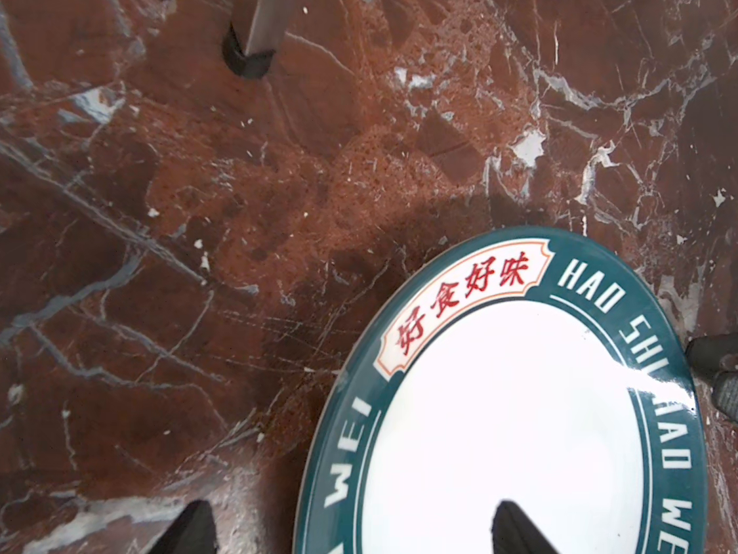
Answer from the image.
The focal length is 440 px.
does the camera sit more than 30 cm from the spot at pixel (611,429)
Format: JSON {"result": false}
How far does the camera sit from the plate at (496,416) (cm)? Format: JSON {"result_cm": 18.5}
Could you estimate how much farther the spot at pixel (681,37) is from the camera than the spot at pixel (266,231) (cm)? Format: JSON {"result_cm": 11.9}
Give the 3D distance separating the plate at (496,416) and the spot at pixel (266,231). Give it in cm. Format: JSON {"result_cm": 11.7}
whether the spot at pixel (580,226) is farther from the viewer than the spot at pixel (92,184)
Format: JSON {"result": true}
